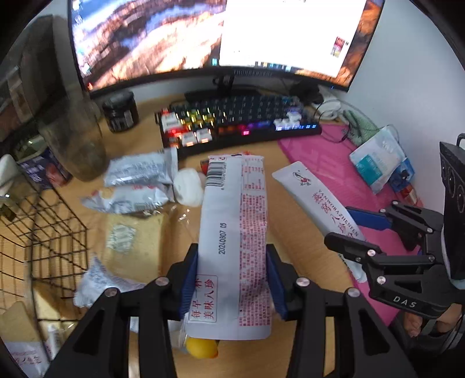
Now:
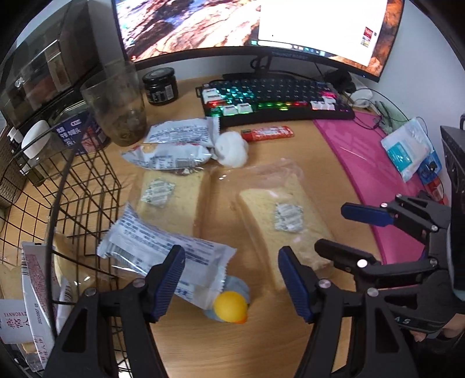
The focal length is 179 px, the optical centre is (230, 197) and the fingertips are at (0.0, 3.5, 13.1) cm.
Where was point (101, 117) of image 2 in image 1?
[61, 153]
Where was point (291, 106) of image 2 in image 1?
[253, 129]
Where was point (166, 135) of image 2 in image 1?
[125, 172]
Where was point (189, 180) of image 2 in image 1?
[149, 224]
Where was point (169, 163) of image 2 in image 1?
[129, 208]
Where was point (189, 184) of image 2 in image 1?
[150, 228]
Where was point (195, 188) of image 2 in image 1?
[155, 233]
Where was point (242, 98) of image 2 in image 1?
[202, 123]
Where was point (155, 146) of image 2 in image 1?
[114, 191]
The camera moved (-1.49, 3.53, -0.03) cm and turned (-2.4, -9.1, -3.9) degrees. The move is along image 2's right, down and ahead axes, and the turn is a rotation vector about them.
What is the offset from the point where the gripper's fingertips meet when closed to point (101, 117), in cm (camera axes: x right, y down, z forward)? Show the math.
Same point in image 1: (61, 153)
Lens distortion: too large to triangulate
Depth by eye ≈ 17.8 cm
Right of the camera ≈ -17.6 cm
Down from the camera ≈ -11.0 cm
From the fingertips = (right, down, depth) − fingertips = (-17.6, -11.0, 17.8) − (0.0, 3.5, 13.1) = (-17.6, -14.5, 4.7) cm
Would closing now pinch that exact spot? no
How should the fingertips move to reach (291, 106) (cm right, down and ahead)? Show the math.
Same point in image 1: (253, 129)
Lens distortion: too large to triangulate
Depth by eye ≈ 26.7 cm
Right of the camera ≈ 10.5 cm
Down from the camera ≈ -15.7 cm
From the fingertips = (right, down, depth) − fingertips = (10.5, -15.7, 26.7) − (0.0, 3.5, 13.1) = (10.5, -19.2, 13.6) cm
Would closing now pinch that exact spot? no
